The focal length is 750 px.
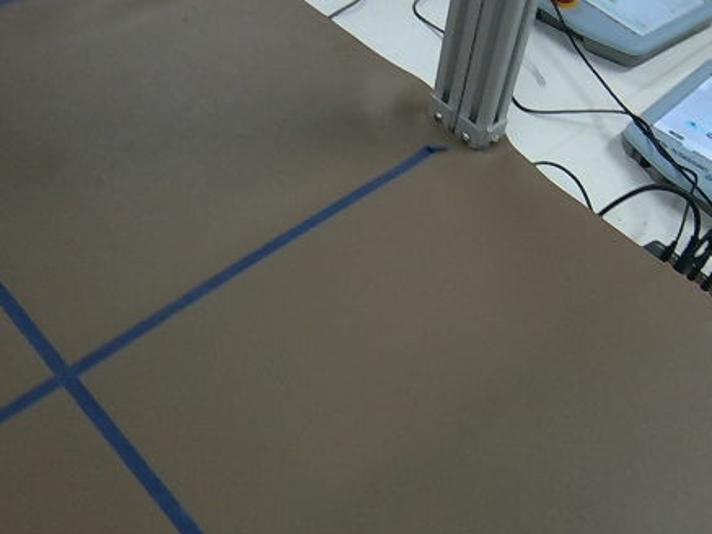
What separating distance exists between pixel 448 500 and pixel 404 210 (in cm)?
24.3

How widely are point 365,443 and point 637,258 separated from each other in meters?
0.27

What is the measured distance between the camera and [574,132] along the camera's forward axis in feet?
2.77

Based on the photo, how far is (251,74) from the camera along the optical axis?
703 mm

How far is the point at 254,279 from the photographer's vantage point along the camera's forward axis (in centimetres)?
55.3

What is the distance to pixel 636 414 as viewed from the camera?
1.643ft

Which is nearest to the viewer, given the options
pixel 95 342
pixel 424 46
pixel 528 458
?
pixel 528 458

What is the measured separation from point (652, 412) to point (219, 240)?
33.6cm

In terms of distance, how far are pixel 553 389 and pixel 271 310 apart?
0.20 meters

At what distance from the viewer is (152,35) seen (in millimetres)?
729

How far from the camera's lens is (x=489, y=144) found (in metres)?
0.65

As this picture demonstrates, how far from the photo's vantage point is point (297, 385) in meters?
0.50

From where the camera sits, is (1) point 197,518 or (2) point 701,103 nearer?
(1) point 197,518

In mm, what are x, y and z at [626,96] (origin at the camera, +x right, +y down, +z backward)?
(323, -204, -894)

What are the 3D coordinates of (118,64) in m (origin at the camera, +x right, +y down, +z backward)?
(-0.214, -0.182, -0.697)

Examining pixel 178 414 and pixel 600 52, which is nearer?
pixel 178 414

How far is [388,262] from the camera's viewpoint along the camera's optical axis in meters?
0.57

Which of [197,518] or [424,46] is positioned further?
[424,46]

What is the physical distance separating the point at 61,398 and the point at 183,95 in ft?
1.01

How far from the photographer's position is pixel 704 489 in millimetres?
469

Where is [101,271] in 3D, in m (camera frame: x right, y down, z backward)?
(-0.182, 0.003, -0.549)

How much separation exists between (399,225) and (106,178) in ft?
0.77

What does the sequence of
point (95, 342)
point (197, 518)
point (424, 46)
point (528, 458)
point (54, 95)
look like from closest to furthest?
point (197, 518)
point (528, 458)
point (95, 342)
point (54, 95)
point (424, 46)
